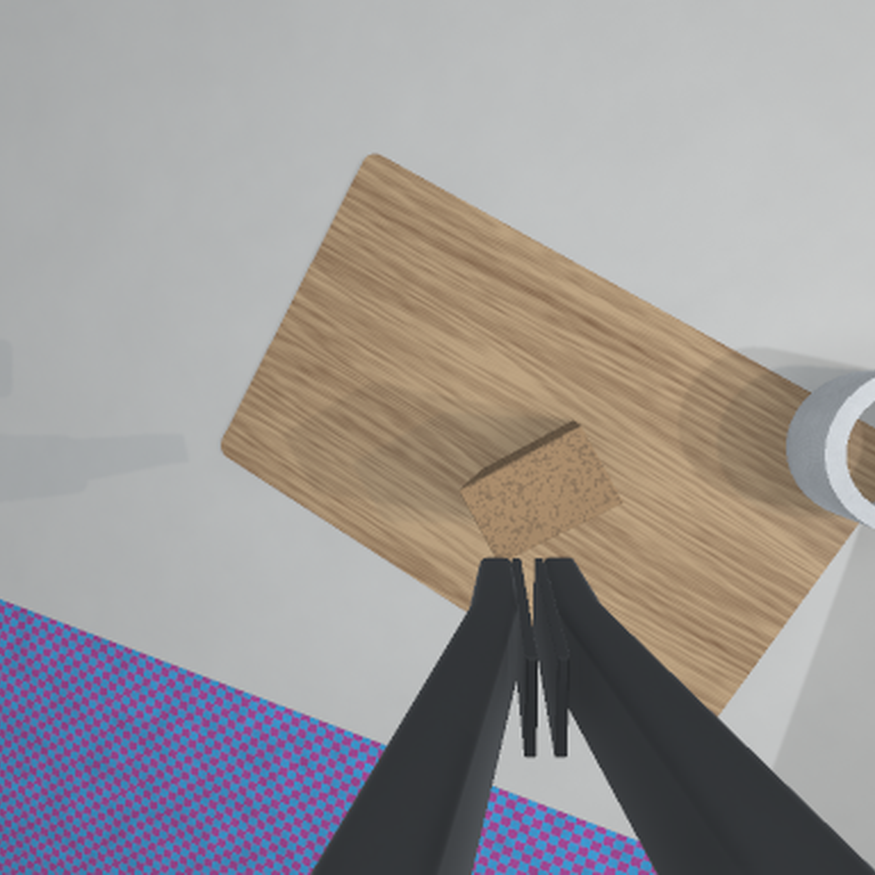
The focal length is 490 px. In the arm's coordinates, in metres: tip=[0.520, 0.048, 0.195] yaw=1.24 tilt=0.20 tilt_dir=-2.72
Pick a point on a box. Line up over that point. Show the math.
Box: at (538, 491)
Where the gripper would land: (541, 486)
Offset right in the picture ≈ -0.001 m
Offset up in the picture ≈ -0.003 m
Picture right, in the arm's axes = (cos(yaw), sin(yaw)) = (cos(1.24), sin(1.24)) = (0.325, 0.946)
Picture up, in the arm's axes = (-sin(yaw), cos(yaw)) = (-0.946, 0.325)
Move = offset right × picture right + offset up × picture up = -0.001 × (0.325, 0.946) + (-0.003) × (-0.946, 0.325) = (0.003, -0.002) m
Goal = tip + move = (0.520, 0.048) + (0.003, -0.002) = (0.523, 0.046) m
Length of the move = √(0.003² + (-0.002)²) = 0.004 m
Lined up to begin with (within 0.02 m)? 0.004 < 0.02, so yes
